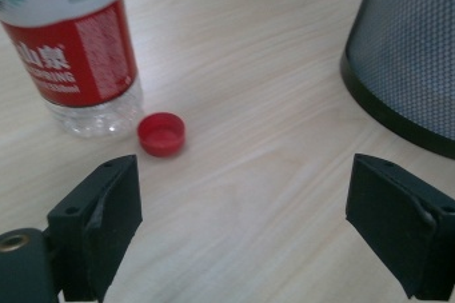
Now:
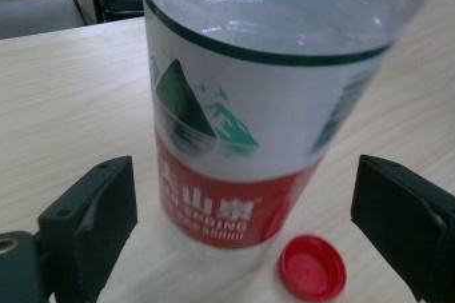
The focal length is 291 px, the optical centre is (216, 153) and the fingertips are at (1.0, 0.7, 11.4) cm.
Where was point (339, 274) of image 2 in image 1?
[180, 128]
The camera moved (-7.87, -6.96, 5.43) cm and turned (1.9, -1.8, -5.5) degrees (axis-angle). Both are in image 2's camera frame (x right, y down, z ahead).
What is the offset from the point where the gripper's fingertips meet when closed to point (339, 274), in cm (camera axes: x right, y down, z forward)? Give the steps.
Match in image 1: (180, 128)
Lens distortion: small
Without the rotation = (180, 128) rotated by (-1.9, 1.8, 5.5) degrees = (191, 135)
Shift in x = 191 - 339 = -148 px
Pixels from centre = 191 - 216 = -25 px
Depth = (focal length * move right - pixels from centre * move ahead) / shift = (291 * (-7.87) - (-25) * 5.43) / (-148) = (-2290.17 - (-135.75)) / (-148) = -2154.42 / (-148) = 14.6 cm
Right of the camera = (x - centre x) * depth / focal length = (339 - 216) * 14.6 / 291 = 6.2 cm
Down from the camera = (y - centre y) * depth / focal length = (274 - 153) * 14.6 / 291 = 6.1 cm
From the fingertips = (right, down, depth) - fingertips = (6.2, 6.1, 14.6) - (1.0, 0.7, 11.4) = (5.2, 5.4, 3.2) cm
Is that point where the fingertips would close? no
